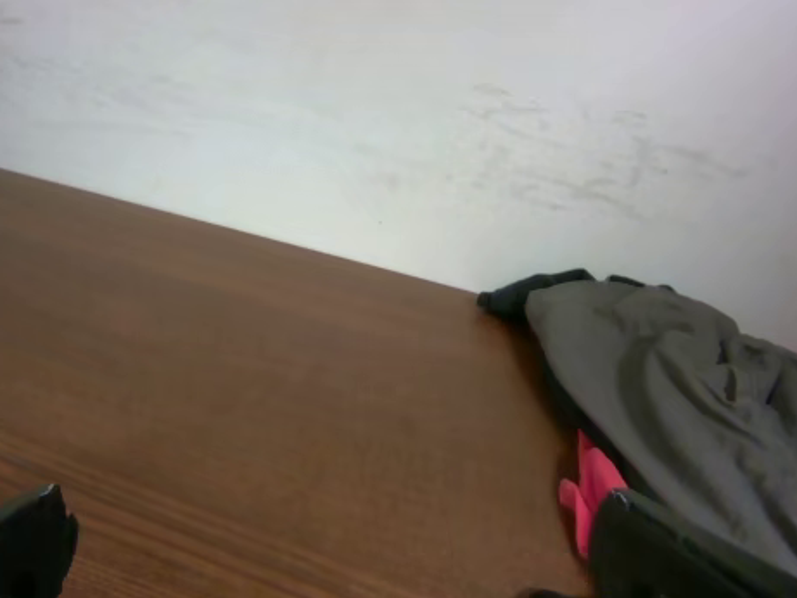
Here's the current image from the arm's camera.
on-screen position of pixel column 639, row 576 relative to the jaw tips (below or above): Below.
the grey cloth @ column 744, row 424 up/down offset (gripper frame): 16.1 cm down.
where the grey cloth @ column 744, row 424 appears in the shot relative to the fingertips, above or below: Above.
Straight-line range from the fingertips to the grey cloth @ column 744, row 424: 41.1 cm.
